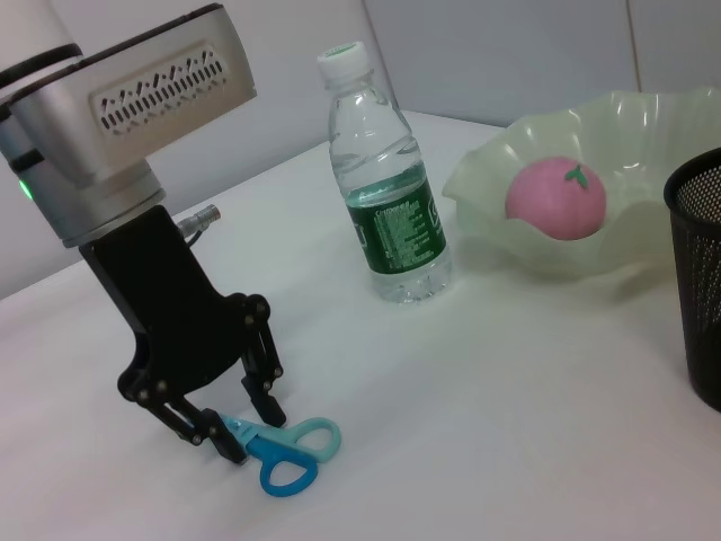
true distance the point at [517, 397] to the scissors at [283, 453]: 5.3 inches.
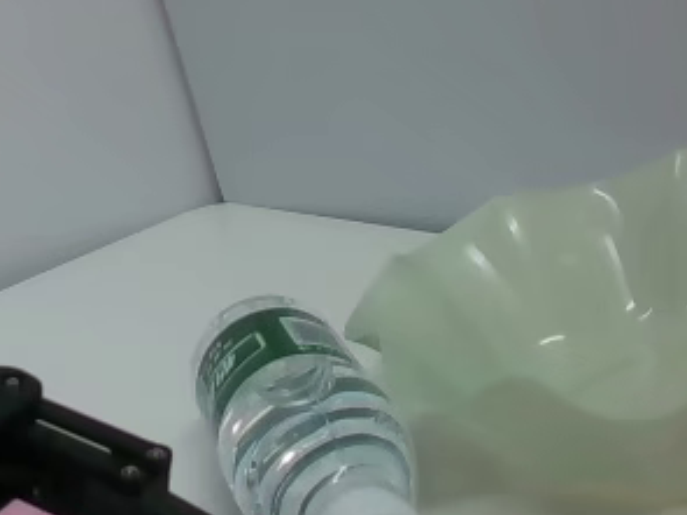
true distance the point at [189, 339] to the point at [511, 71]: 7.8 inches.
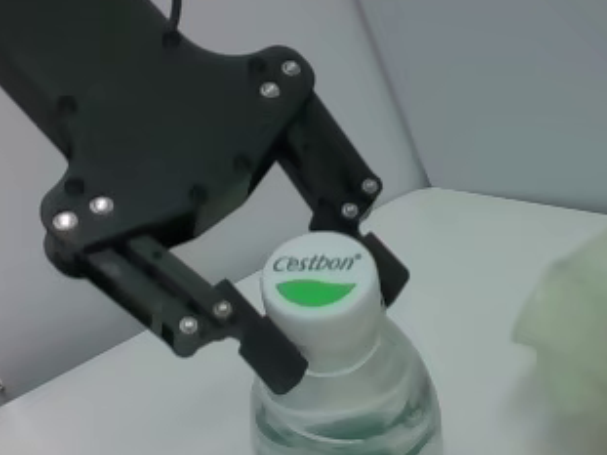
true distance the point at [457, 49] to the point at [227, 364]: 10.4 inches.
